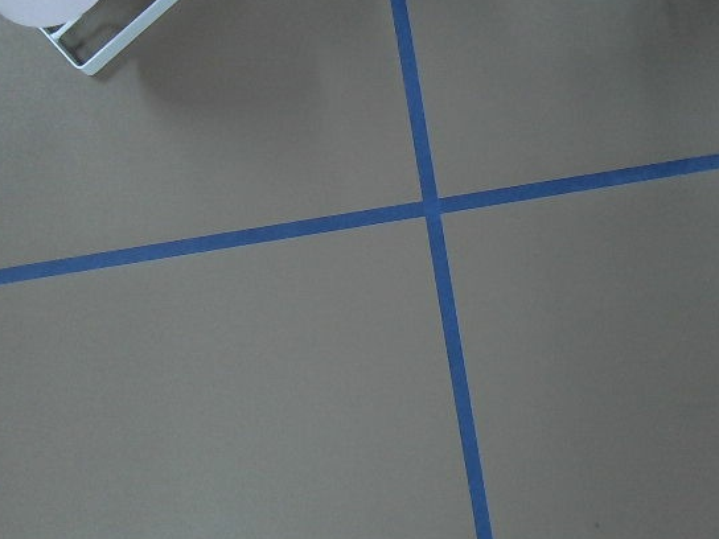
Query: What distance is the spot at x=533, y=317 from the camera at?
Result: About 15.4 inches.
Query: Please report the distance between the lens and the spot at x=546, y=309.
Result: Around 15.4 inches.
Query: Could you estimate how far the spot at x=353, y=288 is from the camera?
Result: Looks like 15.6 inches.
